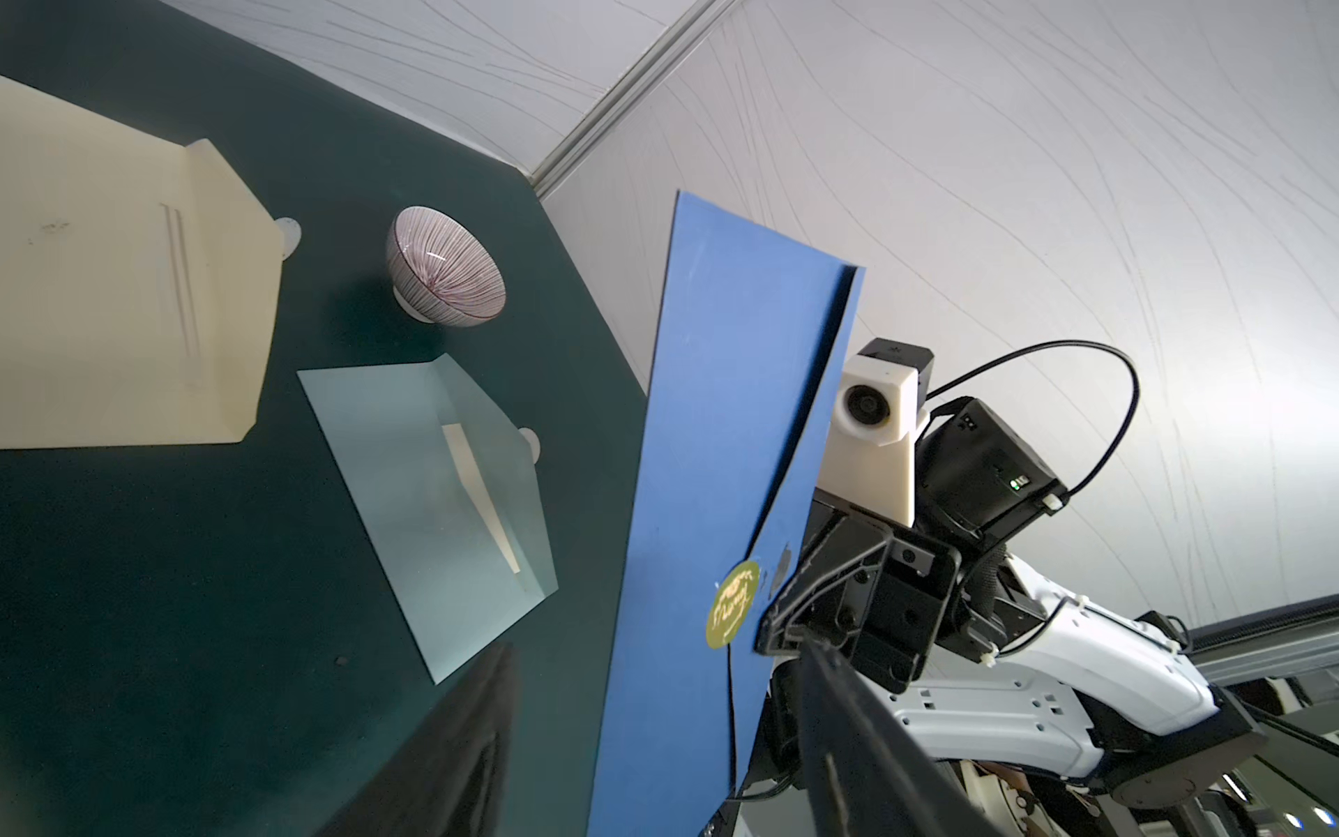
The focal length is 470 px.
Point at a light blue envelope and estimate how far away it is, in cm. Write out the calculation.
Pixel: (457, 533)
Endpoints: (394, 366), (508, 626)
Size in pixels = sqrt((508 - 394)^2 + (626 - 366)^2) = 284 px
Physical size: about 22.0 cm
Depth = focal length * physical size / size in pixels = 470 * 22.0 / 284 = 36.4 cm
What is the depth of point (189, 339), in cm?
28.2
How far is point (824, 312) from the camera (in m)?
0.123
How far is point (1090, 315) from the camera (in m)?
0.573
